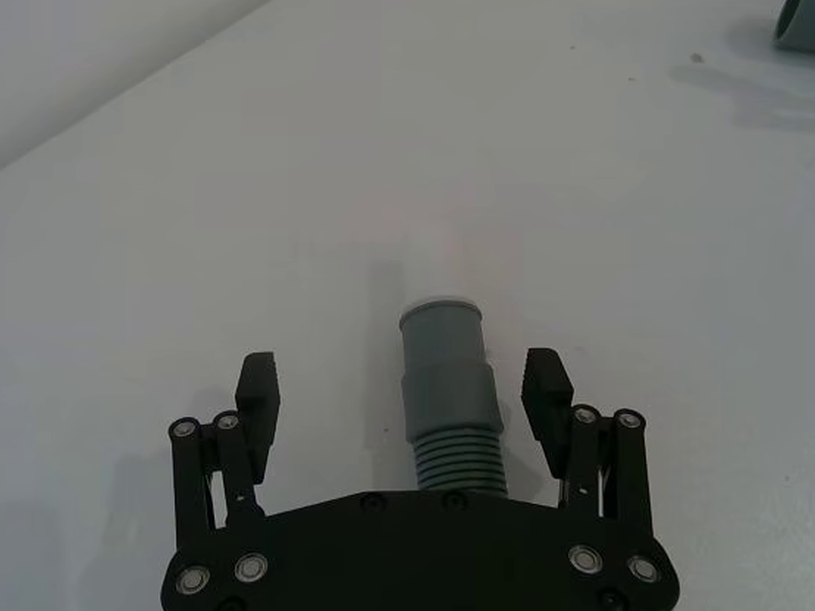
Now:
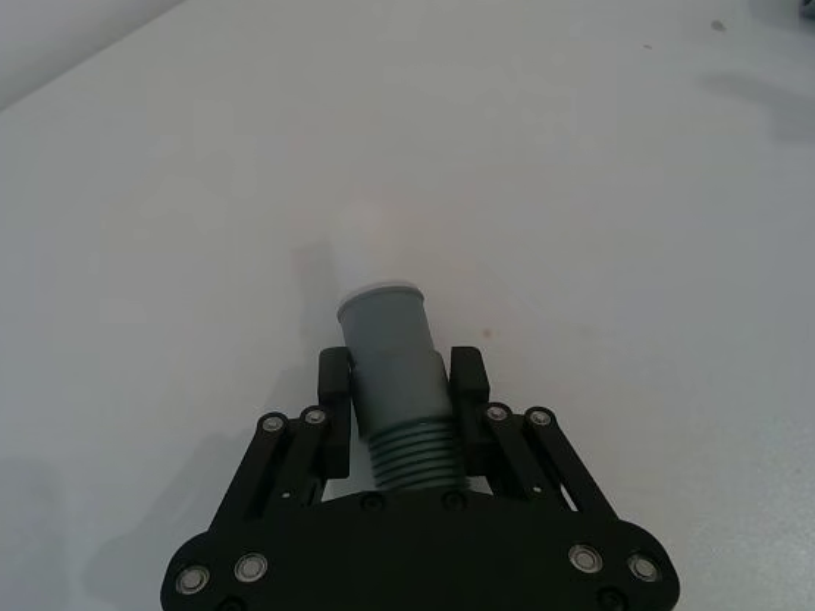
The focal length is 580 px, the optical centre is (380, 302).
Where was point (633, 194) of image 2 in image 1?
[623, 220]
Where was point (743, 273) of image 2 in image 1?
[730, 292]
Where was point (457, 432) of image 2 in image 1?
moved
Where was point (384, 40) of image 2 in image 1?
[383, 81]
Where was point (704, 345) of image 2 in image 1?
[695, 361]
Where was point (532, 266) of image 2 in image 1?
[530, 290]
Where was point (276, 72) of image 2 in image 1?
[284, 115]
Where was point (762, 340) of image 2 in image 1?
[751, 354]
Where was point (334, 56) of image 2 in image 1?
[337, 98]
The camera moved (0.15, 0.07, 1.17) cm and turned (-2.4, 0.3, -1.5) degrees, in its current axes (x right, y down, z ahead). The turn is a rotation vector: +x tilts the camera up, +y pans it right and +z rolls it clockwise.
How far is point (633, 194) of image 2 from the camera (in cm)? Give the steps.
In image 1: (623, 220)
Lens distortion: small
With the camera's turn undone = (623, 220) rotated by (2.4, -0.3, 1.5) degrees = (623, 202)
Parallax in x = 623 - 633 = -10 px
Pixels from centre = 623 - 380 = 243 px
Depth = (focal length × move right - pixels from centre × move ahead) / parallax = (580 × 0.15 - 243 × 1.17) / (-10) = (87 - 284.31) / (-10) = -197.31 / (-10) = 19.7 cm
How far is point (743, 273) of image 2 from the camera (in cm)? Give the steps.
In image 1: (730, 292)
Lens distortion: small
With the camera's turn undone = (730, 292) rotated by (2.4, -0.3, 1.5) degrees = (727, 277)
Parallax in x = 727 - 743 = -16 px
Pixels from centre = 727 - 380 = 347 px
Depth = (focal length × move right - pixels from centre × move ahead) / parallax = (580 × 0.15 - 347 × 1.17) / (-16) = (87 - 405.99) / (-16) = -318.99 / (-16) = 19.9 cm
